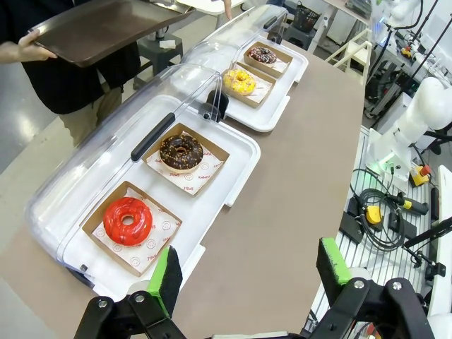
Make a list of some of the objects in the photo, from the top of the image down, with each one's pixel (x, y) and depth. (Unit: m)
1. black basket: [305, 19]; 1.863 m
2. clear plastic lid: [221, 49]; 0.527 m
3. wooden stool: [360, 53]; 1.433 m
4. chocolate donut: [264, 55]; 0.765 m
5. brown cardboard box: [285, 58]; 0.834 m
6. brown cardboard box: [256, 72]; 0.744 m
7. yellow donut: [239, 80]; 0.699 m
8. white tray: [264, 118]; 0.664 m
9. chocolate donut: [182, 152]; 0.527 m
10. brown cardboard box: [218, 152]; 0.566 m
11. clear plastic lid: [57, 210]; 0.299 m
12. white tray: [198, 213]; 0.499 m
13. brown cardboard box: [96, 218]; 0.439 m
14. red donut: [134, 234]; 0.423 m

